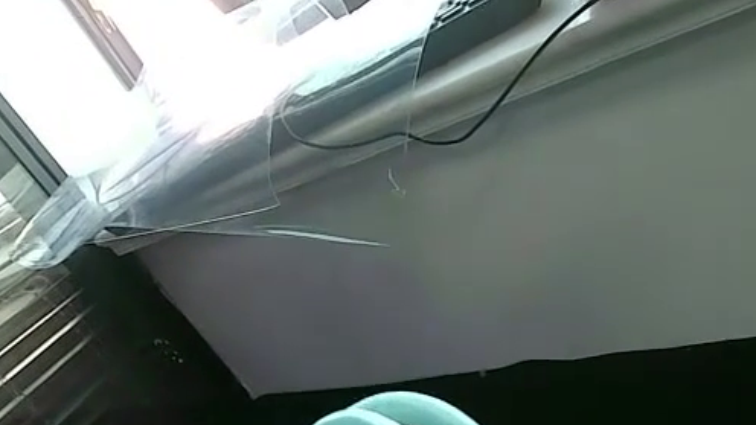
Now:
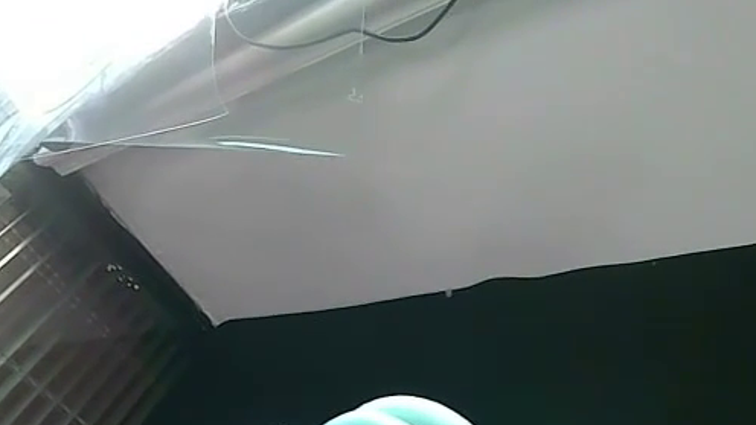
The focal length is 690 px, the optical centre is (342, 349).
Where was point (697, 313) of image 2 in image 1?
[731, 401]
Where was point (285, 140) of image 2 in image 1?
[330, 228]
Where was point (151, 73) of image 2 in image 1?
[210, 167]
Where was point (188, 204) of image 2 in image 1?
[234, 284]
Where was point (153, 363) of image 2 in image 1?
out of view
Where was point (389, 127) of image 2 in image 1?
[429, 218]
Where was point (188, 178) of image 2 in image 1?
[236, 261]
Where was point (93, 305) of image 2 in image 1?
[139, 377]
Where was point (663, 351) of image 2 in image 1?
out of view
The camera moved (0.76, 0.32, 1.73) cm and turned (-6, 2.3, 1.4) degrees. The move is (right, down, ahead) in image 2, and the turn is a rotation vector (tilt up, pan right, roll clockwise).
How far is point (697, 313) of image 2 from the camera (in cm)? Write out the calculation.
Same point in image 1: (731, 401)
Lens distortion: small
Corrected for the turn = (731, 401) rotated by (6, -2.3, -1.4) degrees = (695, 319)
Disparity in y = 319 - 313 = 6 px, too small to triangulate
Estimated depth ≈ 46.4 cm
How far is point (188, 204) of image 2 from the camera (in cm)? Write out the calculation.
Same point in image 1: (234, 284)
Lens distortion: small
Corrected for the turn = (234, 284) rotated by (6, -2.3, -1.4) degrees = (201, 212)
Disparity in x = 201 - 188 = 13 px
Pixels from centre = 201 - 342 = -141 px
Depth = (focal length * move right - pixels from centre * move ahead) / disparity = (690 * 0.76 - (-141) * 1.73) / 13 = (524.4 - (-243.93)) / 13 = 768.33 / 13 = 59.1 cm
